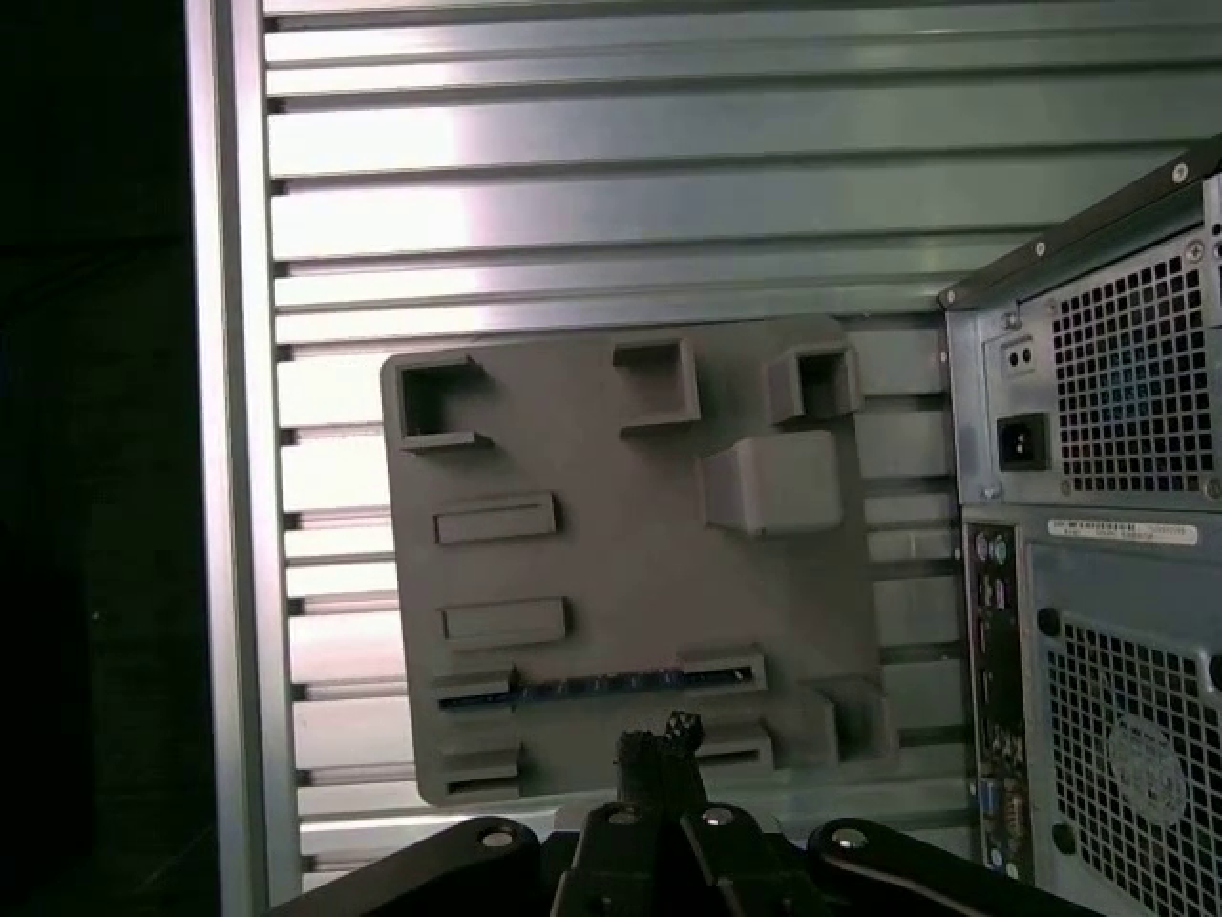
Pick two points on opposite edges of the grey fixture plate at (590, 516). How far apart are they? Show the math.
True span: about 21.6 cm
Edge pixels: (399, 579), (863, 536)
Span in pixels = sqrt((863 - 399)^2 + (579 - 536)^2) = 466 px
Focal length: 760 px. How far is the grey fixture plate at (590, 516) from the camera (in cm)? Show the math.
Depth = focal length * true span / span in pixels = 760 * 21.6 / 466 = 35.2 cm
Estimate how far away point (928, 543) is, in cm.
35.9
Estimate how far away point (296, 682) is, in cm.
35.0
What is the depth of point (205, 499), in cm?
35.1
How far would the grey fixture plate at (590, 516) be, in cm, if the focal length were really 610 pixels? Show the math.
Depth = focal length * true span / span in pixels = 610 * 21.6 / 466 = 28.3 cm
